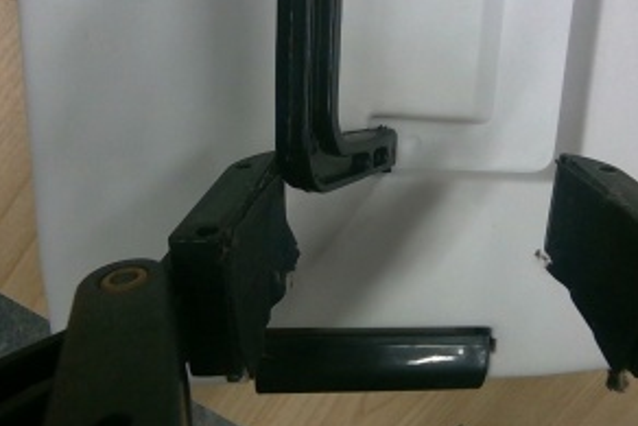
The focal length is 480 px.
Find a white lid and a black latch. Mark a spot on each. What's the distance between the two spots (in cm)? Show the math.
White lid: at (130, 75), depth ≈ 12.4 cm
Black latch: at (372, 359), depth ≈ 13.7 cm
Offset in the image plane ≈ 10.2 cm
Depth offset = 13.7 - 12.4 = 1.3 cm
Distance = sqrt(offset in the image plane^2 + depth offset^2) = sqrt(10.2^2 + 1.3^2) = 10.3 cm
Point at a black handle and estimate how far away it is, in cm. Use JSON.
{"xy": [309, 51], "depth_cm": 8.0}
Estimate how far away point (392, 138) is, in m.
0.128
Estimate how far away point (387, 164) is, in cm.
12.7
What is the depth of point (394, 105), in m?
0.132
